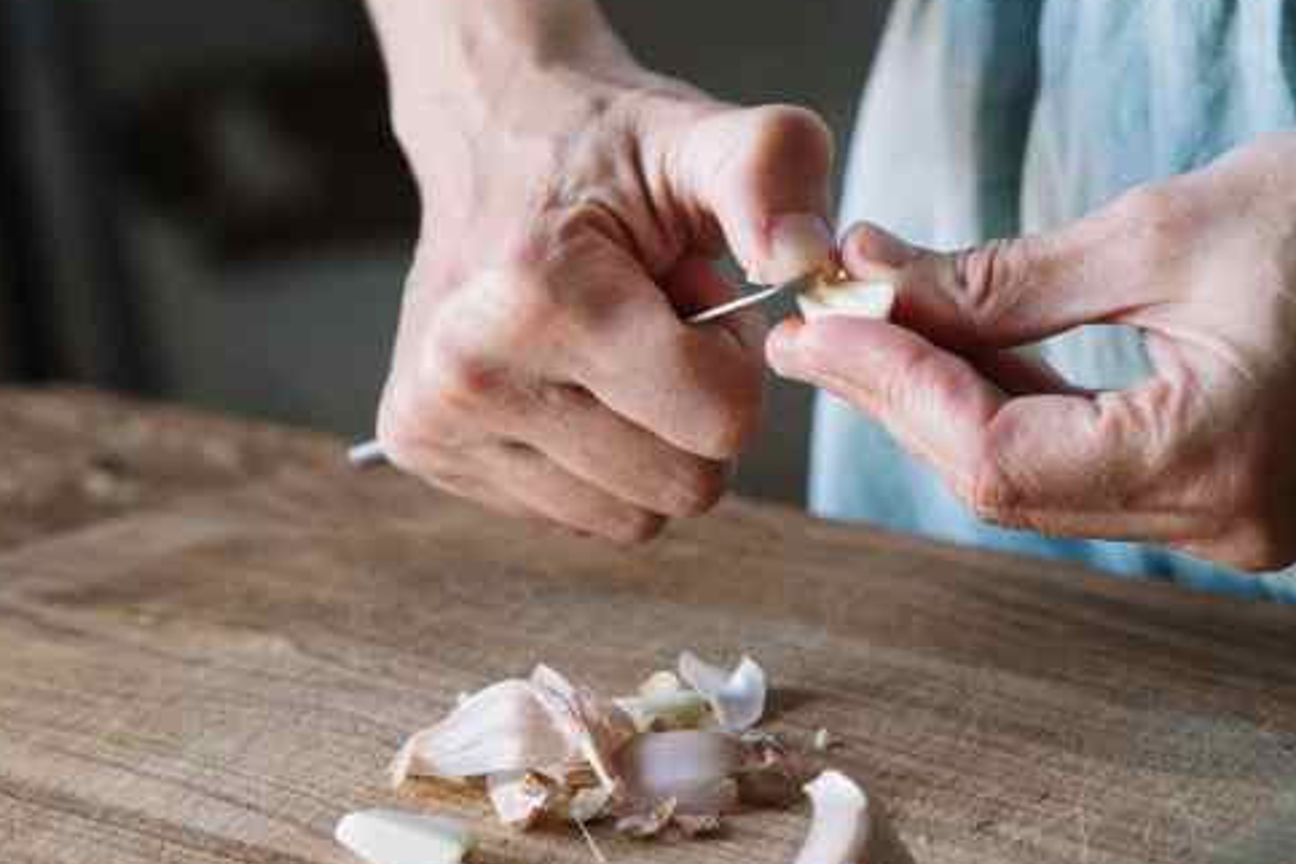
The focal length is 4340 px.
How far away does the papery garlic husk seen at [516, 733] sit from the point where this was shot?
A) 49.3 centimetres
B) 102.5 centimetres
B
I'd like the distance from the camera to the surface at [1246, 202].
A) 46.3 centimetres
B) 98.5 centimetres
B
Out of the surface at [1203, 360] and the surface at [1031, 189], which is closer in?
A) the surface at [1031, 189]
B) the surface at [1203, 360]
B
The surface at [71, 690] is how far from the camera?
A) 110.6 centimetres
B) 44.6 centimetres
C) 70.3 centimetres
A
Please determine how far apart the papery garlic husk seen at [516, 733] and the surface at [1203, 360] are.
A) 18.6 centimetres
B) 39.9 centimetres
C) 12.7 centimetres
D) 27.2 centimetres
A
